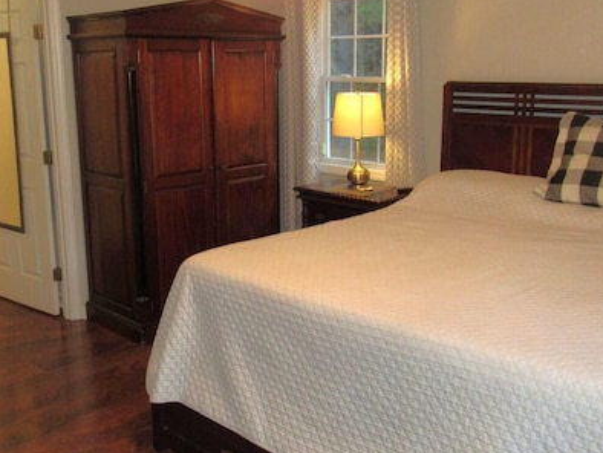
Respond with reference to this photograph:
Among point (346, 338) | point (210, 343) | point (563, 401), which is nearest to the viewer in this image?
point (563, 401)

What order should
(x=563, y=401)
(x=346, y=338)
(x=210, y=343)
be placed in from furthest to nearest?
(x=210, y=343) → (x=346, y=338) → (x=563, y=401)

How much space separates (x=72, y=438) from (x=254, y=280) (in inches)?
48.0

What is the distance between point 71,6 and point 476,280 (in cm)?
295

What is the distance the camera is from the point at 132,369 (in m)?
3.61

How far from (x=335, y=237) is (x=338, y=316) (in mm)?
878

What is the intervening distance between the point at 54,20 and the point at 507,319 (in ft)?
10.4

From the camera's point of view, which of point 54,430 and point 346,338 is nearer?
point 346,338

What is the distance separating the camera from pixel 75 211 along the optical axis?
4.22 m

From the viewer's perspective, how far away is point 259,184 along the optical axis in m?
4.46

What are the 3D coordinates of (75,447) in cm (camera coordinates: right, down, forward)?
(-94, 92, 285)

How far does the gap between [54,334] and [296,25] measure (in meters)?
2.52

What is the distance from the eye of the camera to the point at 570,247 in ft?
8.98

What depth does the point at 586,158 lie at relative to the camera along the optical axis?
314cm

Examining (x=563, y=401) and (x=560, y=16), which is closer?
(x=563, y=401)

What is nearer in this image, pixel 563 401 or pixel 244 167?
pixel 563 401

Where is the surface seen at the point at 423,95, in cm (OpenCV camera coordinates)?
(73, -79, 412)

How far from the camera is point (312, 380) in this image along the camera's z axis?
2171mm

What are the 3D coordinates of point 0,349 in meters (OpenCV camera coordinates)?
(-1.71, 0.70, 3.87)

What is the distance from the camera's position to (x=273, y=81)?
4425 mm

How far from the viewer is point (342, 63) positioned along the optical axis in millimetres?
4604

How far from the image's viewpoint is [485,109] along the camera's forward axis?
3.81 m

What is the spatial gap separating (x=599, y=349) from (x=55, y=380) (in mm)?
2682
